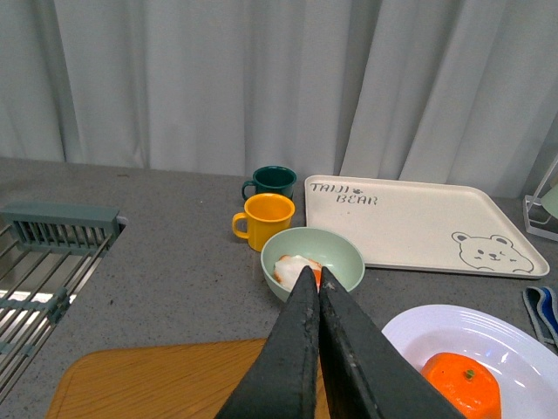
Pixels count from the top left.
(1) depth from camera for pixel (440, 87)
[cm]
Solution: Pixel (440, 87) sits about 61.4 centimeters away.
(2) orange visible? Return a boolean.
Solution: true
(3) which is deeper pixel (112, 369) or the tape
Solution: I don't see the tape anywhere in the frame.
(4) Locate the plate with one point.
Solution: (427, 327)
